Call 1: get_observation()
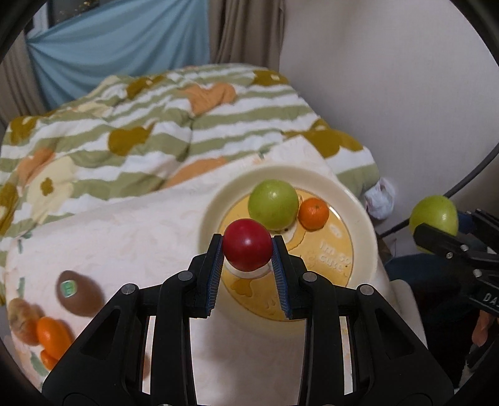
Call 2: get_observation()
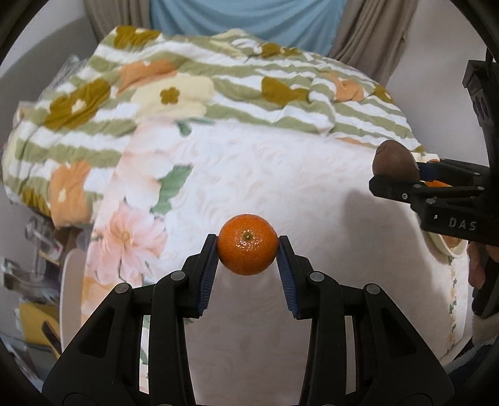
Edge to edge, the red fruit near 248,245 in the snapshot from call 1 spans 0.029 metres.
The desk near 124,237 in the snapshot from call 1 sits 0.196 metres from the camera.
